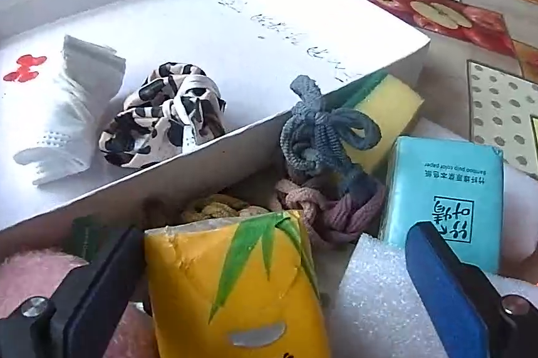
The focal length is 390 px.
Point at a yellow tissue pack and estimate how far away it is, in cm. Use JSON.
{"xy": [242, 325], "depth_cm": 9.8}
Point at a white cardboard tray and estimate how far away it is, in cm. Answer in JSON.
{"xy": [153, 187], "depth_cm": 14.6}
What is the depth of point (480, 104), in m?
0.257
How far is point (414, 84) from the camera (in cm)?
25.4
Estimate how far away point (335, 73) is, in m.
0.265
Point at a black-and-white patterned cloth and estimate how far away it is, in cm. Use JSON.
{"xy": [166, 119], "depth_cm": 16.9}
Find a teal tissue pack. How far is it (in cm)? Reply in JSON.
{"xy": [448, 194], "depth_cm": 13.8}
